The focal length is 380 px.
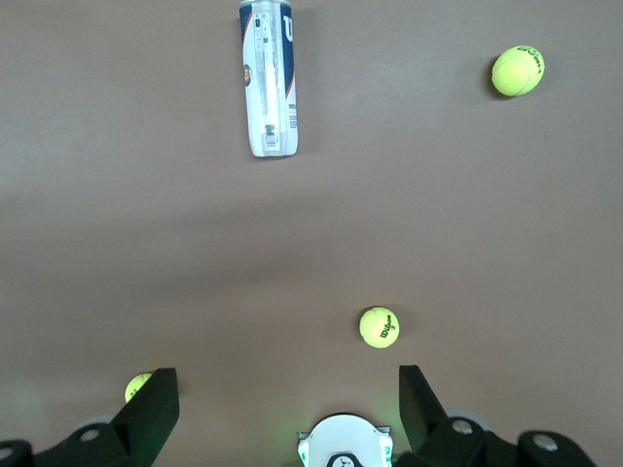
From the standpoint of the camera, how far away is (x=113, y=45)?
0.59 metres

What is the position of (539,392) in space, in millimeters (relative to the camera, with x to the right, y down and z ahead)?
(430, 300, 710)

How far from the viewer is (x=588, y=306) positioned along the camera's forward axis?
662 mm

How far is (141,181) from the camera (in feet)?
2.11

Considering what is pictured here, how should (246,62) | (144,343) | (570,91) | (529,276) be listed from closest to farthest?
(246,62)
(570,91)
(529,276)
(144,343)

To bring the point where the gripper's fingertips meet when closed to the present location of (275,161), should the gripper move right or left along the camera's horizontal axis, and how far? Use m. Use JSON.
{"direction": "left", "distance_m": 0.052}

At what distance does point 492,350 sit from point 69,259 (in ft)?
2.61

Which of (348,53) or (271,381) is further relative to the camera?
(271,381)

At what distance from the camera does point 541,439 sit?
9.6cm

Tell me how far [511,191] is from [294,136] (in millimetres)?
366

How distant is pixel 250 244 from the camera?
2.170ft

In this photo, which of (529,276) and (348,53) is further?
(529,276)

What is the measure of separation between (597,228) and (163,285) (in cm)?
76.1

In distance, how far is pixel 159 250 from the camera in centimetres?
67.3

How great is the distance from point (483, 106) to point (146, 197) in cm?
57.4

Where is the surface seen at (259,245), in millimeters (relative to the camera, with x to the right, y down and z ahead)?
(-95, 19, 661)

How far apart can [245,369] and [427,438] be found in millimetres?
673

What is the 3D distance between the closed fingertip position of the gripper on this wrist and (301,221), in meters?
0.49

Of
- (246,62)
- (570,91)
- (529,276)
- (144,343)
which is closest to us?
(246,62)

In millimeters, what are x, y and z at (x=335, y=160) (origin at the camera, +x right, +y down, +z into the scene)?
(35, -123, 617)

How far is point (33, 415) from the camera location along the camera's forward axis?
78.2cm

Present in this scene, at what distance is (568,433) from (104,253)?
0.95m

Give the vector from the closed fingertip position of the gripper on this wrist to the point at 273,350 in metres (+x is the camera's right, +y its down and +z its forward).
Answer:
(-0.067, 0.160, 0.552)

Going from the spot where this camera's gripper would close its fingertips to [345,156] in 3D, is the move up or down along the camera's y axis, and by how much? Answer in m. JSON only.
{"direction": "up", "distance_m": 0.188}

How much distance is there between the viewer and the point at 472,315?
0.68 m

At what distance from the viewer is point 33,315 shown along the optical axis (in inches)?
28.33
